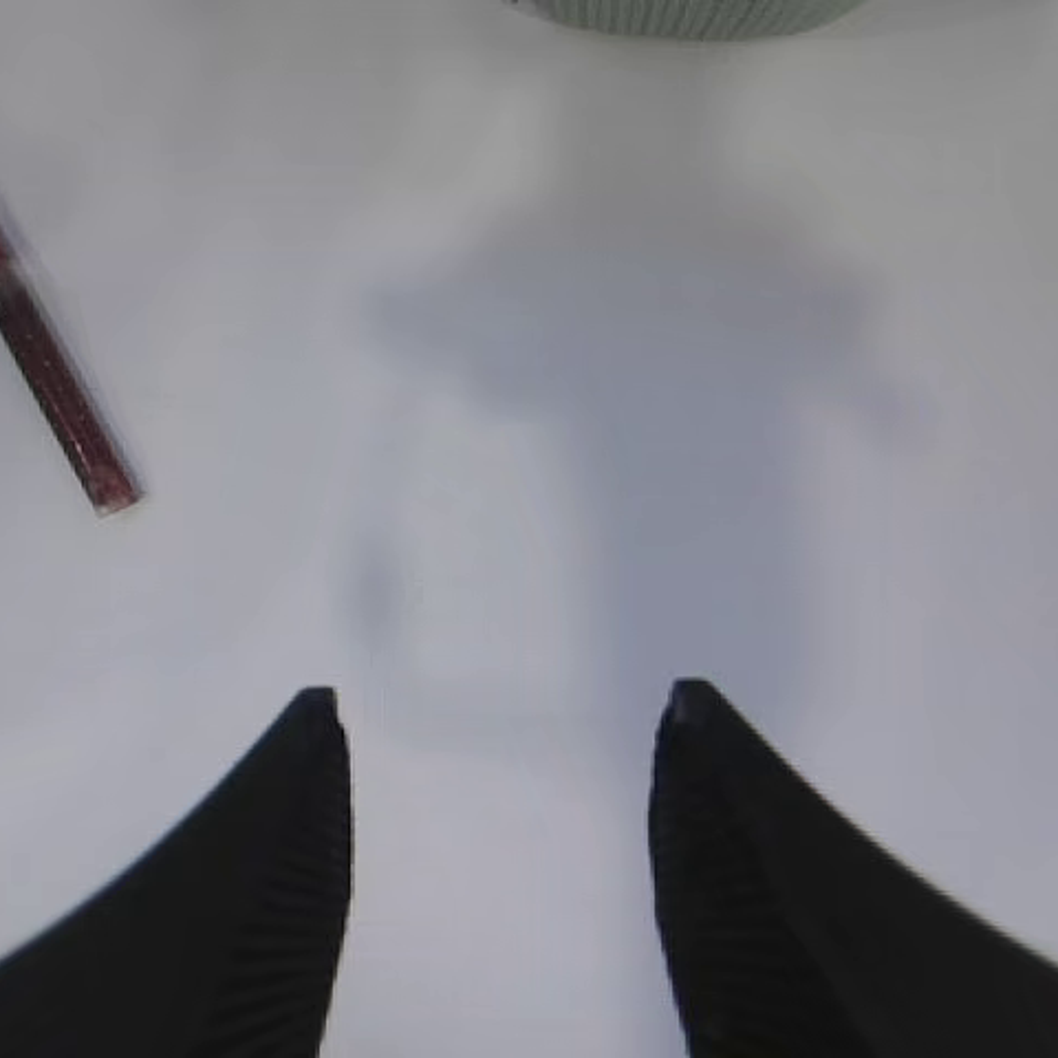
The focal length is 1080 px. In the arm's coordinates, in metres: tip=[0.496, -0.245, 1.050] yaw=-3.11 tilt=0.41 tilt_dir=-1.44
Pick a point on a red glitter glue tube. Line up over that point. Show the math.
Red glitter glue tube: at (87, 441)
Spot straight below the gripper: (509, 544)
Gap right in the image ~ -0.146 m
Gap up in the image ~ 0.037 m
Image right, in the arm's axes = (cos(yaw), sin(yaw)) = (cos(-3.11), sin(-3.11)) = (-1.000, -0.032)
Image up, in the arm's axes = (-sin(yaw), cos(yaw)) = (0.032, -1.000)
Move = gap right * image right + gap up * image up = -0.146 * (-1.000, -0.032) + 0.037 * (0.032, -1.000) = (0.147, -0.032) m
New position = tip + move = (0.496, -0.245) + (0.147, -0.032) = (0.643, -0.277) m
Length of the move = sqrt(0.147**2 + (-0.032)**2) = 0.150 m
Lined up to begin with (within 0.02 m)? 0.150 >= 0.02, so no
